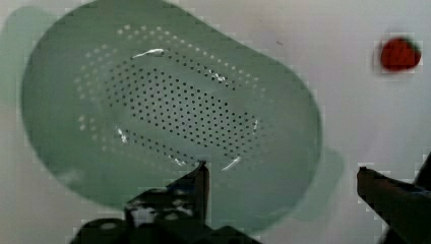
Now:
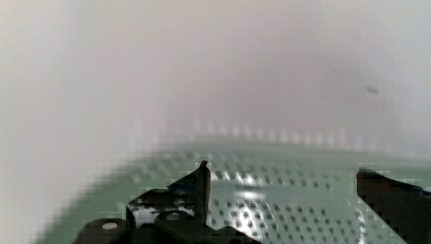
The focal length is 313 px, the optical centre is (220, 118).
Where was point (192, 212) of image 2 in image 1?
on the gripper
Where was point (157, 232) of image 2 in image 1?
on the gripper
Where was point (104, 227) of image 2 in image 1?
on the gripper
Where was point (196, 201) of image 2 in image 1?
on the gripper
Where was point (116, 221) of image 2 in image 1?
on the gripper
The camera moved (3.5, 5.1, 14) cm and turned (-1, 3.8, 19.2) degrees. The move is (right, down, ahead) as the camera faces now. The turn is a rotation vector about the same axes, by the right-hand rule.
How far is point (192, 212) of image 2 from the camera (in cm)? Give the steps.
Match in image 1: it moves with the camera, so can't triangulate
Depth ≈ 10.9 cm
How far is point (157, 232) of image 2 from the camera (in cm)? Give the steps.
Match in image 1: it moves with the camera, so can't triangulate
Depth ≈ 10.0 cm
